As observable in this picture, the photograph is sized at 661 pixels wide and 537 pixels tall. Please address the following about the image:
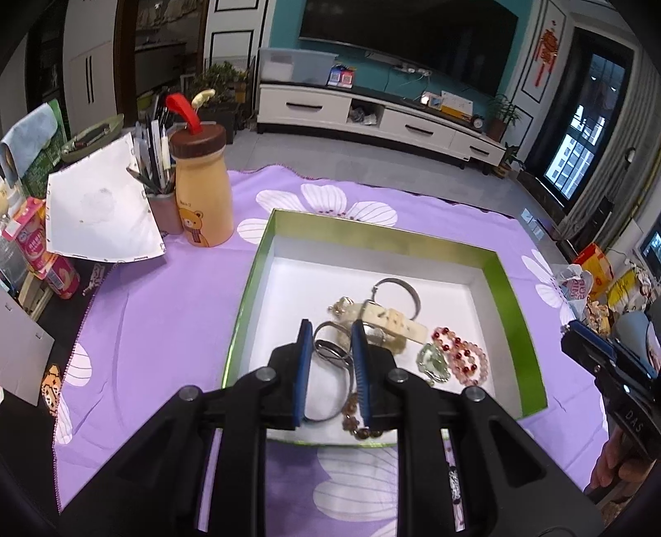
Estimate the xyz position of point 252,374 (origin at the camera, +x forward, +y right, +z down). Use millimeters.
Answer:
(79, -27, 39)

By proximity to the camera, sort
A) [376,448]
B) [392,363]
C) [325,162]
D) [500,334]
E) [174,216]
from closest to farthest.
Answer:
[392,363] → [376,448] → [500,334] → [174,216] → [325,162]

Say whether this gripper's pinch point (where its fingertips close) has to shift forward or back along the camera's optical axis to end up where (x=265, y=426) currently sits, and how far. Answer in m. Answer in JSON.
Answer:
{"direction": "back", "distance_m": 0.065}

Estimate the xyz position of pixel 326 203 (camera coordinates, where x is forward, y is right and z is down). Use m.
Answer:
(0.394, -0.006, -0.093)

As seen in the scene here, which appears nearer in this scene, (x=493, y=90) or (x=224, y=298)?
(x=224, y=298)

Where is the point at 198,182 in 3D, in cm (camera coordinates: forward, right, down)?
(23.2, -13.9, -8.4)

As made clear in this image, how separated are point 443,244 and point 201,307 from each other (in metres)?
0.275

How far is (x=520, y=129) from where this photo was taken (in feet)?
5.730

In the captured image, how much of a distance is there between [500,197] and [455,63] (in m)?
1.180

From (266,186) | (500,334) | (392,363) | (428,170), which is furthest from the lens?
(428,170)

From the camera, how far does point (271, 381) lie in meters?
0.076

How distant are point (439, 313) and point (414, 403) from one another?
0.814 feet

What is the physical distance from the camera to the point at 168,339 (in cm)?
20.6

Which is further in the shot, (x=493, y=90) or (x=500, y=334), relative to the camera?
(x=493, y=90)

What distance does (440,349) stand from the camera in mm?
249

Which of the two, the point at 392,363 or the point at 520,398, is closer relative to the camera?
the point at 392,363

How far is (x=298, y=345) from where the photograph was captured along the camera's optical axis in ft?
0.325

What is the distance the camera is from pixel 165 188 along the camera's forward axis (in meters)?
0.251

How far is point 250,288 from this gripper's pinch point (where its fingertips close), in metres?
0.087

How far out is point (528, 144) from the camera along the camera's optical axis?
1866mm

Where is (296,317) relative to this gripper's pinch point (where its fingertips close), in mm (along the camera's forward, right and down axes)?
(122, -34, 22)

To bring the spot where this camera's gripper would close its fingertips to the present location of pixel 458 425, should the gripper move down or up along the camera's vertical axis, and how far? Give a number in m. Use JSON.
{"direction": "down", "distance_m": 0.017}

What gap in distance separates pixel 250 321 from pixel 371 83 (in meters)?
2.013

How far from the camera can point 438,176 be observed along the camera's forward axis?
1654 millimetres

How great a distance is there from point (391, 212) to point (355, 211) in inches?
2.59

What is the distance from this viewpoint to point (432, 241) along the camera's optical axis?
26.8 cm

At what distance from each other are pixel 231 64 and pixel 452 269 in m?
1.983
